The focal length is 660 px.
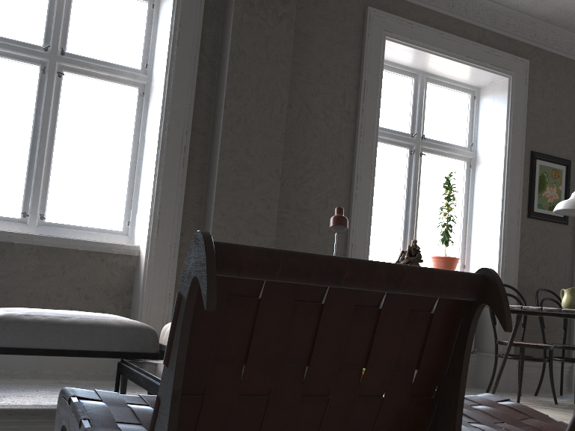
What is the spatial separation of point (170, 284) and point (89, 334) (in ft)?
4.24

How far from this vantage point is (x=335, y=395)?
3.42 ft

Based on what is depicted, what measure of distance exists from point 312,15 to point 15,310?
3.11 metres

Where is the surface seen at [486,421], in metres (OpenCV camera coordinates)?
(0.57, 0.59, 1.85)

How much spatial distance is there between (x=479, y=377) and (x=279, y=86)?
3.08 meters

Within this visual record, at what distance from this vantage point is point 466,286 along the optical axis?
1041mm

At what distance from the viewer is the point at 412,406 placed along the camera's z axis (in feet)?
3.66

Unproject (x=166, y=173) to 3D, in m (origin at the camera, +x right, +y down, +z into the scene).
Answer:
(-0.80, -0.28, 4.43)

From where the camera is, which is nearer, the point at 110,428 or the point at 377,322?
the point at 377,322

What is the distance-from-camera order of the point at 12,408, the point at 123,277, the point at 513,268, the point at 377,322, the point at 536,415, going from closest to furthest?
the point at 377,322, the point at 536,415, the point at 12,408, the point at 123,277, the point at 513,268

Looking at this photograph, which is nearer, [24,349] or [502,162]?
[24,349]

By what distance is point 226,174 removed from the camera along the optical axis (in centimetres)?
443

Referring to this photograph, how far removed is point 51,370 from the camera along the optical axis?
423cm

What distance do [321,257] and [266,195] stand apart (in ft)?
11.9

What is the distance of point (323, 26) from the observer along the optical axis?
5.09m

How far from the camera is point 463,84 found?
243 inches

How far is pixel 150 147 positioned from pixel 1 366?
1.70m

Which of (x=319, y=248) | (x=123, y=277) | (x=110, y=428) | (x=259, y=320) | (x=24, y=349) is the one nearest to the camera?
(x=259, y=320)

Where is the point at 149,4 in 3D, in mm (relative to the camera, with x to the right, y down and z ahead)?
(-1002, -1533, 4899)

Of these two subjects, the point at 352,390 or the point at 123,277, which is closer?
the point at 352,390

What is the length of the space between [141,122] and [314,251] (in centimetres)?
156

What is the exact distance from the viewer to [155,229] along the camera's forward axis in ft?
14.3

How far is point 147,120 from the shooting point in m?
4.78
